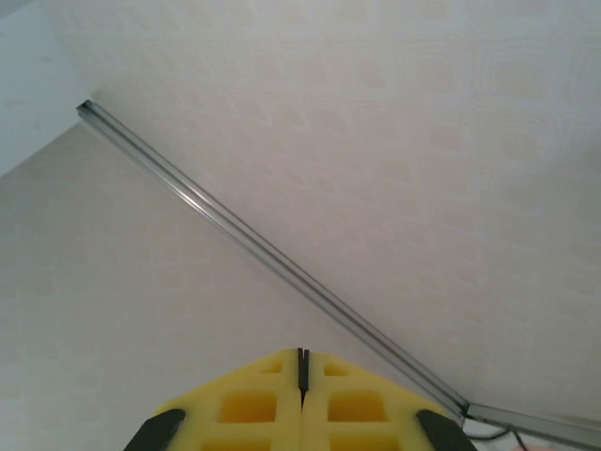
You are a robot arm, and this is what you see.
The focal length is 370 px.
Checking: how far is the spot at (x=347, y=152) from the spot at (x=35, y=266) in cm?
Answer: 55.2 centimetres
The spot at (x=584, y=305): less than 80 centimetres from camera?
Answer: yes
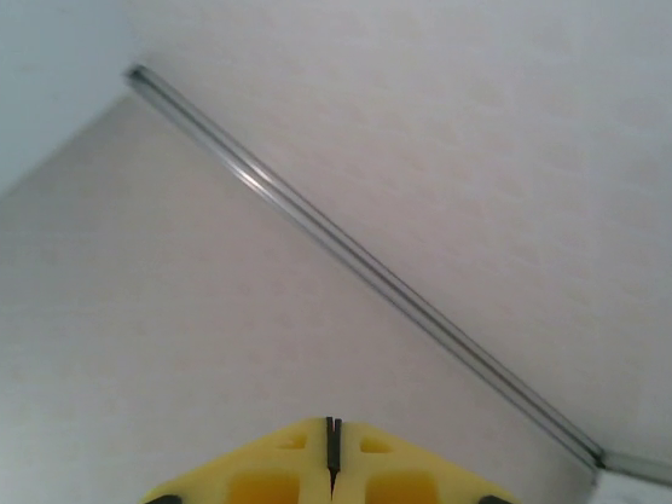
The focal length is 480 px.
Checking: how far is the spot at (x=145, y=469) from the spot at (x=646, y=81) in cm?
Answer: 65.6 centimetres
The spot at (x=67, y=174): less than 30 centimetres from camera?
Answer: no
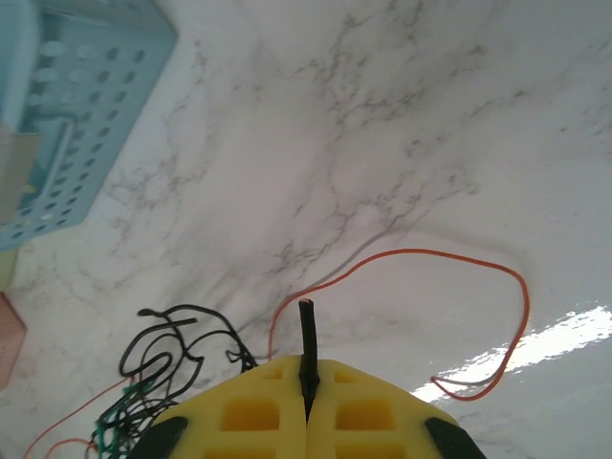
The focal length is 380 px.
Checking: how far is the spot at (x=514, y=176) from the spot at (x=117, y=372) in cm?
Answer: 37.6 centimetres
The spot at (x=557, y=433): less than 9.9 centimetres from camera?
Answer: no
